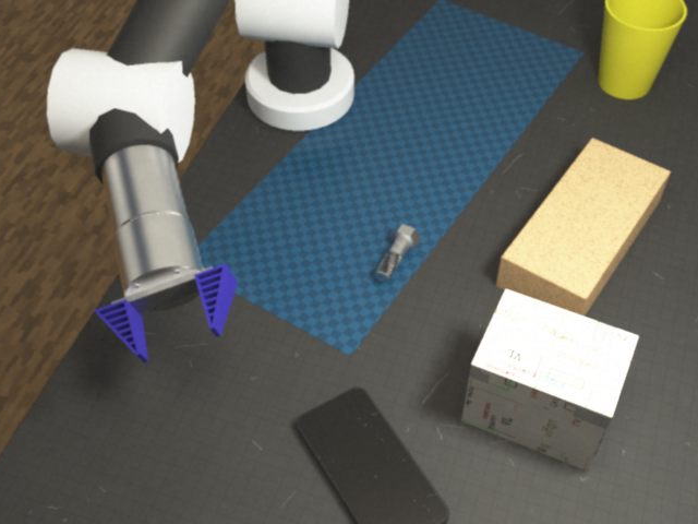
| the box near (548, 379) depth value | 0.73 meters |
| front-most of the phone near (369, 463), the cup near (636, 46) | the phone |
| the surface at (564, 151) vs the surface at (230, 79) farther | the surface at (230, 79) |
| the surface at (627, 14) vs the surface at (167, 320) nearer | the surface at (167, 320) |
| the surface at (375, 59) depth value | 1.14 meters |
